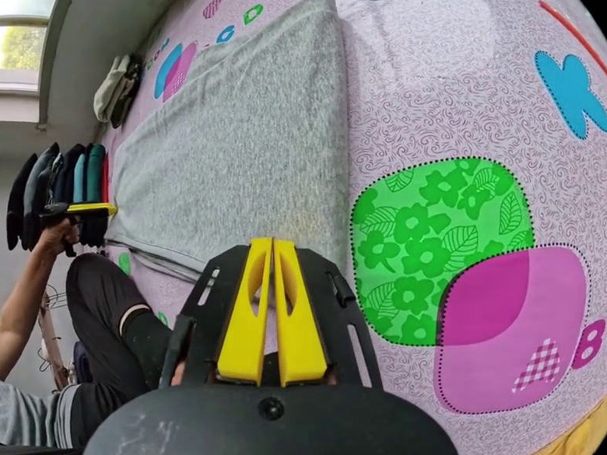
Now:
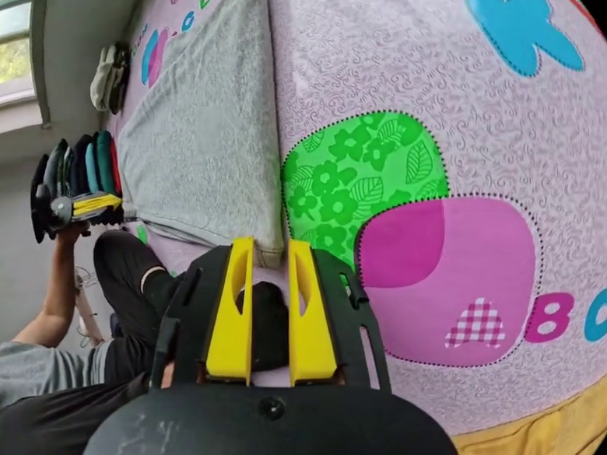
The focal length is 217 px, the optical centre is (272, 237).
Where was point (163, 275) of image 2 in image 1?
[148, 316]
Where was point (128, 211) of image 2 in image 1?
[113, 234]
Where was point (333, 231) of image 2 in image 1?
[417, 284]
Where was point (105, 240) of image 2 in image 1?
[81, 263]
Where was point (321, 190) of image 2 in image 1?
[405, 236]
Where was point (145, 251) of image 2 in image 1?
[128, 284]
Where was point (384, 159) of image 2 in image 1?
[479, 207]
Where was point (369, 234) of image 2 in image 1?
[458, 287]
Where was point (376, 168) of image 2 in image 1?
[471, 216]
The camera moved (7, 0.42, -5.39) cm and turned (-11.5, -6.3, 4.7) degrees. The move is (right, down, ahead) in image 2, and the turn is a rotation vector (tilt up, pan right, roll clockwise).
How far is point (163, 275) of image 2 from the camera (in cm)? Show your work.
Match in image 1: (148, 316)
Lens distortion: too large to triangulate
Depth by eye ≈ 49.0 cm
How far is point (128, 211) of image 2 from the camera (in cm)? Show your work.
Match in image 1: (113, 234)
Lens distortion: too large to triangulate
Depth by eye ≈ 55.1 cm
